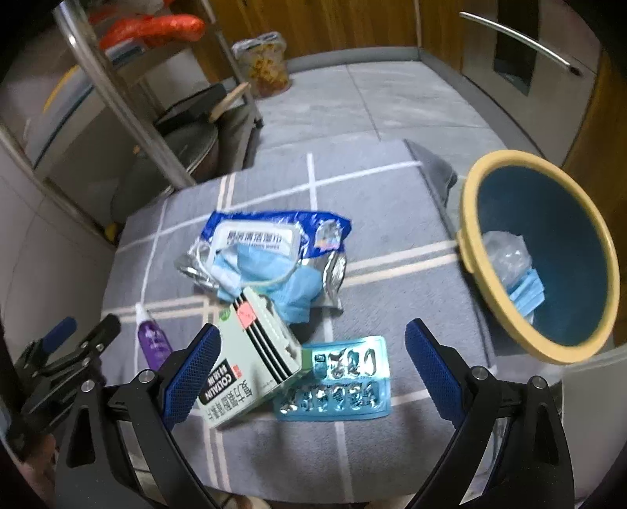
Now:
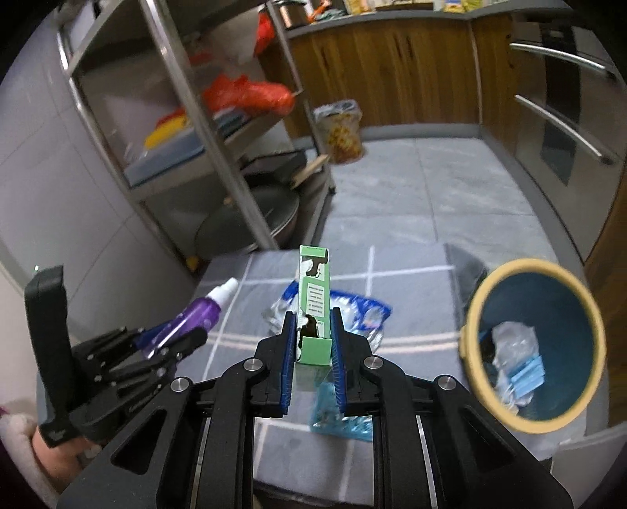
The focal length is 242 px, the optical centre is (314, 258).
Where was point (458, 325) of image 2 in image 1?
[449, 232]
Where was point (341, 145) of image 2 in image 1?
[266, 77]
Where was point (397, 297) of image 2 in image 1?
[354, 206]
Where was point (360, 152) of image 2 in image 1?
[287, 83]
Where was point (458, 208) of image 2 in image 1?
[404, 122]
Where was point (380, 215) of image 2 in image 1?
[316, 137]
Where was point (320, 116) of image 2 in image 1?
[239, 50]
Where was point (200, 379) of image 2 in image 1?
[133, 372]
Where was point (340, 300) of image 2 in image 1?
[278, 222]
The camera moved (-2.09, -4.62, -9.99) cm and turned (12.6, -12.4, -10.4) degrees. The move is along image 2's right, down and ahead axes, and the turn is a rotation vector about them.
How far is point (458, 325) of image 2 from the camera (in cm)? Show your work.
Match in image 1: (449, 232)
Lens distortion: too large to triangulate
Depth ≈ 27.9 cm
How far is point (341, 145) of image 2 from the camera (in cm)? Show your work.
Match in image 1: (266, 77)
Lens distortion: too large to triangulate
Depth ≈ 111.2 cm
